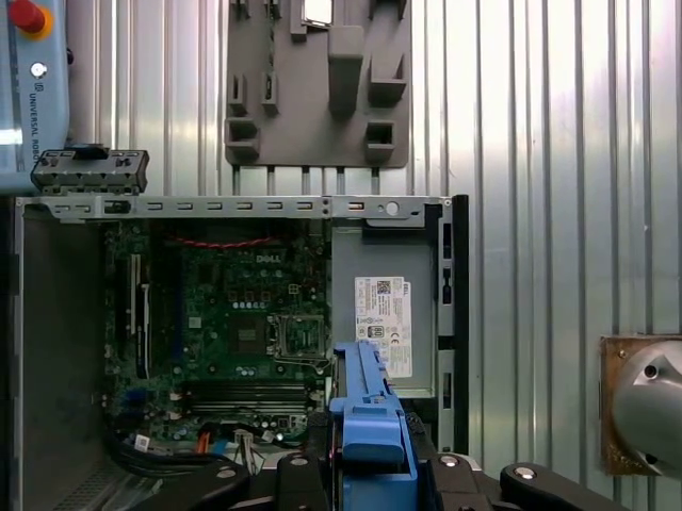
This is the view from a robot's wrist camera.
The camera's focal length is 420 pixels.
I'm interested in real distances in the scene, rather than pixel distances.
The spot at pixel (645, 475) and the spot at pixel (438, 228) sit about 0.414 m from each other.
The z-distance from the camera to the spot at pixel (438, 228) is 0.314 m.
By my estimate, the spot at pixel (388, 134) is 0.445 m from the camera.
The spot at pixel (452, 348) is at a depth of 0.312 m.
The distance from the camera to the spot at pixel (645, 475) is 0.473 m.
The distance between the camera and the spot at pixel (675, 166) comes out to 0.485 m.
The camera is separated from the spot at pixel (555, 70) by 0.486 m.
